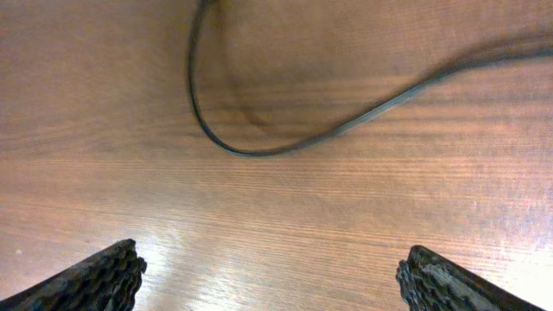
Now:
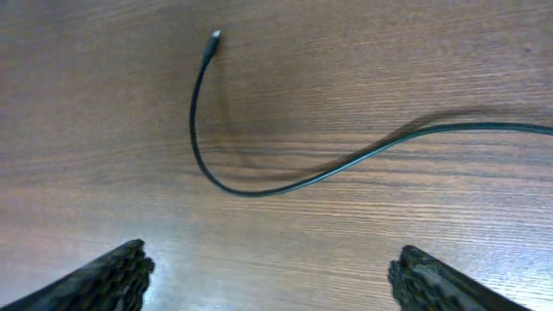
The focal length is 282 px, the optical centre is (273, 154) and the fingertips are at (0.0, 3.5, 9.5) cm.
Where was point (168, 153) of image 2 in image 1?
[167, 114]
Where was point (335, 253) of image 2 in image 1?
[354, 218]
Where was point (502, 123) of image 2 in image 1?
out of view
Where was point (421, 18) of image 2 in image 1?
out of view
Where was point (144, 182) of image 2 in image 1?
[146, 147]
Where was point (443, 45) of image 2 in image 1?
out of view
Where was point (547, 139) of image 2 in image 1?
out of view
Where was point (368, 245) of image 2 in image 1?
[393, 208]
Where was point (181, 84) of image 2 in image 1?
[177, 35]
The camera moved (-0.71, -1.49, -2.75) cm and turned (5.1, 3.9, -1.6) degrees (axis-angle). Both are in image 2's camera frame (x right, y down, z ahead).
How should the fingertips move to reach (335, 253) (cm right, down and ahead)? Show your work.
In image 1: (354, 218)
Lens distortion: small
With the camera's turn undone = (354, 218) rotated by (-5.1, -3.9, 1.6) degrees = (333, 246)
Disparity in y = 246 − 253 = -7 px, too small to triangulate
Depth ≈ 20.9 cm
Right of the camera = (x − centre x) × depth ÷ focal length = (335 − 273) × 20.9 ÷ 282 = 4.6 cm
Down from the camera = (y − centre y) × depth ÷ focal length = (253 − 154) × 20.9 ÷ 282 = 7.3 cm
From the fingertips = (right, down, depth) − fingertips = (4.6, 7.3, 20.9) − (0.0, 3.5, 9.5) = (4.6, 3.8, 11.4) cm
Between the fingers? no
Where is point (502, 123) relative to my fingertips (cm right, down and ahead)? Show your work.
In image 1: out of view, so can't triangulate
Depth ≈ 17.5 cm
Right of the camera ≈ 14.4 cm
Down from the camera ≈ -1.9 cm
From the fingertips = (right, down, depth) − fingertips = (14.4, -1.9, 17.5) − (0.0, 3.5, 9.5) = (14.4, -5.4, 8.0) cm
Between the fingers? no
